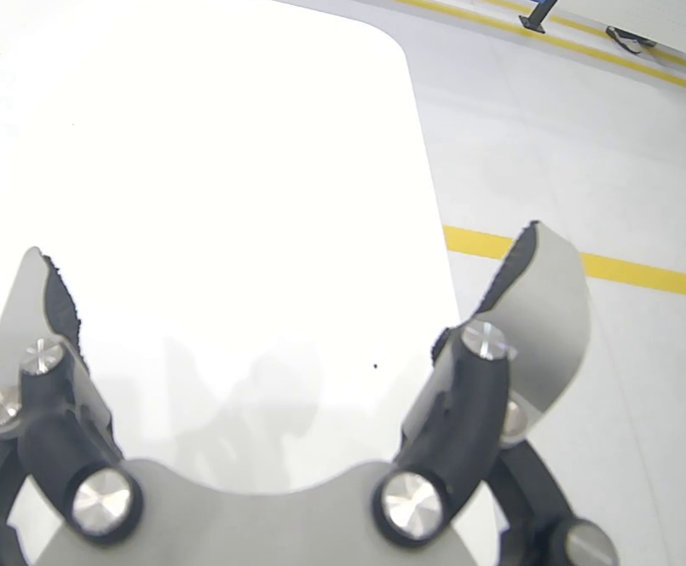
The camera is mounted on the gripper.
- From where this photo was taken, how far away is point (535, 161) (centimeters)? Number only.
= 180.2
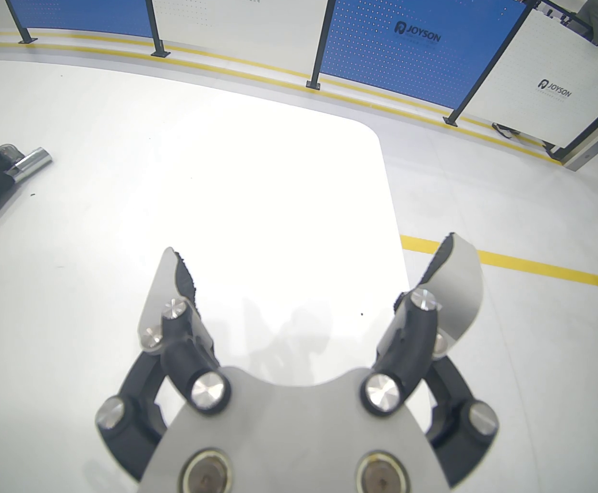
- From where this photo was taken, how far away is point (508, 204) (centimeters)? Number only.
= 173.2
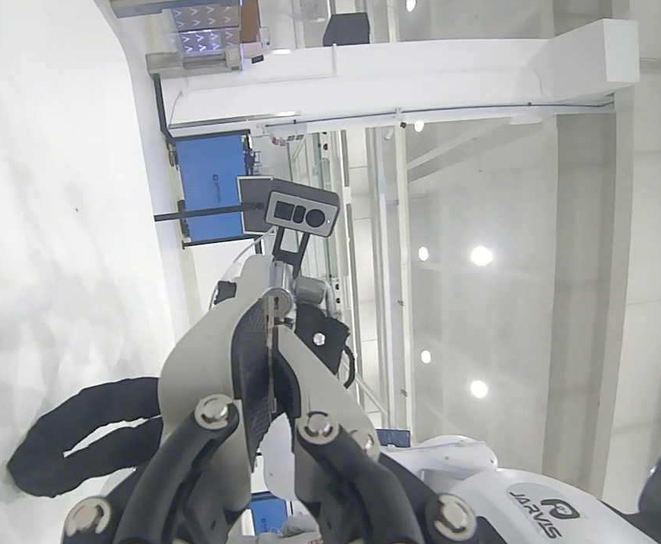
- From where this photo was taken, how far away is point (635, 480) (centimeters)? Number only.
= 411.5
